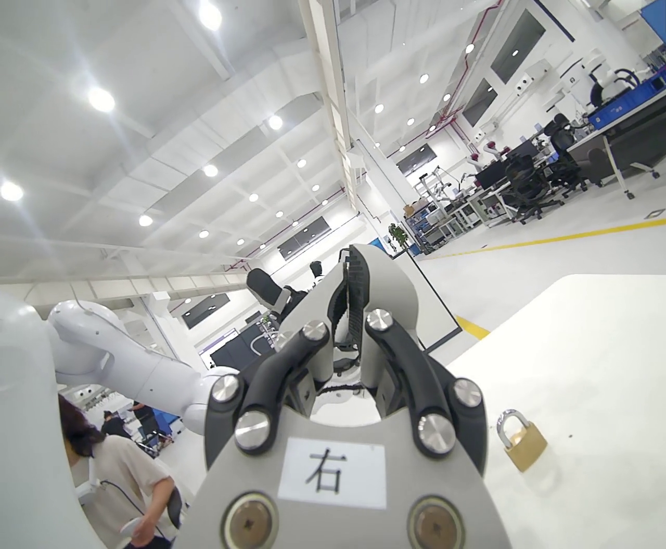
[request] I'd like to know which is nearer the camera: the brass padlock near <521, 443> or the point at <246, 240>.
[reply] the brass padlock near <521, 443>
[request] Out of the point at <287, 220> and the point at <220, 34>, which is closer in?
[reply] the point at <220, 34>
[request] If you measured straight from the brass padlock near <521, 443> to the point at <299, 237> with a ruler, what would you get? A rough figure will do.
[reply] 7.4 m
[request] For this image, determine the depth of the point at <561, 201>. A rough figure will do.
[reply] 3.9 m
